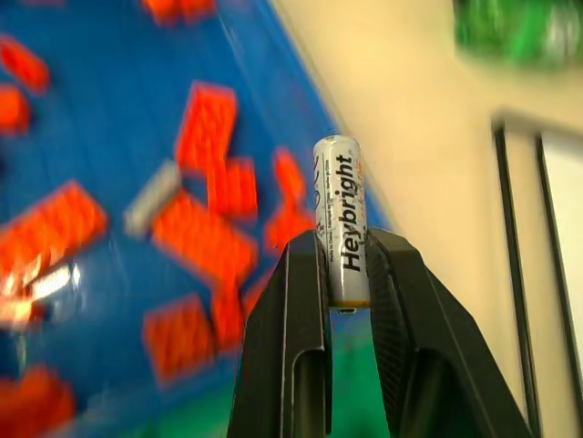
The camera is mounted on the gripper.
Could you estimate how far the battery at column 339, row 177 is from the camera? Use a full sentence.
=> The distance between the lens and the battery at column 339, row 177 is 10.6 cm.
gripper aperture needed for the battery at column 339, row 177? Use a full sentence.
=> A grasp on the battery at column 339, row 177 requires a jaw opening of about 1.4 cm.
